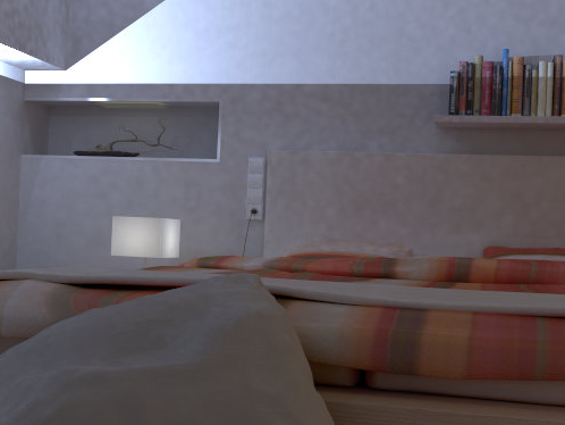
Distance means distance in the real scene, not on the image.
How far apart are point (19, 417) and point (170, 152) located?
3.87 metres

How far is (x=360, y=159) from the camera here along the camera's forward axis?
4.49m

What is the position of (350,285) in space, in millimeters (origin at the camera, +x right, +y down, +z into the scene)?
(137, 149, 2068)

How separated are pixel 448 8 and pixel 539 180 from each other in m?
0.86

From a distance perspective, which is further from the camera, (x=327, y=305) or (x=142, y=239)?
(x=142, y=239)

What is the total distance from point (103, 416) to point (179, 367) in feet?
0.44

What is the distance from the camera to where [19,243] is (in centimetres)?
493

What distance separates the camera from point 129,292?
1.83m

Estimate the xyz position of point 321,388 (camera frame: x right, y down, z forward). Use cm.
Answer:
(6, 29, 166)

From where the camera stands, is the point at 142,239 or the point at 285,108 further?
the point at 285,108

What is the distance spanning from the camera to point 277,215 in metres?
4.56

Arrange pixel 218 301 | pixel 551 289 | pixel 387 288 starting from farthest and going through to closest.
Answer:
pixel 551 289
pixel 387 288
pixel 218 301

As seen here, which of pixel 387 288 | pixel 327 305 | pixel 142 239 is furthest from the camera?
pixel 142 239

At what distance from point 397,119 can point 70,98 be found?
1.59 m

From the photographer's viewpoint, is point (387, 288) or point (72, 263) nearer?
point (387, 288)

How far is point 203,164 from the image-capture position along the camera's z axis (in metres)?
4.75

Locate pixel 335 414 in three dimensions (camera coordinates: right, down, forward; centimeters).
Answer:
(8, 31, 153)

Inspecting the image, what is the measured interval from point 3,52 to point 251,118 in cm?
117

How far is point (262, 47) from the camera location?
4703 mm

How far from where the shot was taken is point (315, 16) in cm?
466

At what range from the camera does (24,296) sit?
1782 mm

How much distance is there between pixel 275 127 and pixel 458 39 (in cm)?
90

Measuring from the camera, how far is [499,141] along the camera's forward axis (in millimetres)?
4474
